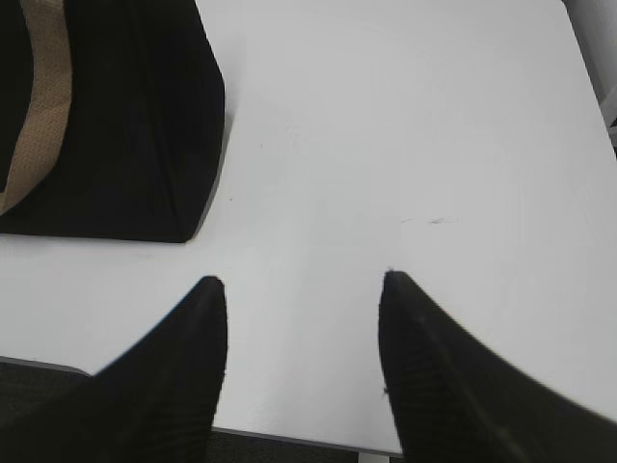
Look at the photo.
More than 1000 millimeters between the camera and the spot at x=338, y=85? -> no
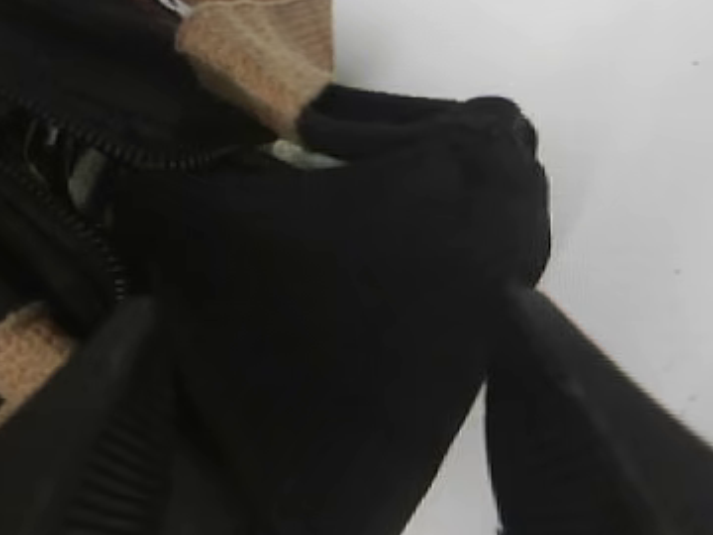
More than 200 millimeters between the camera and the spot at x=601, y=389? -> no
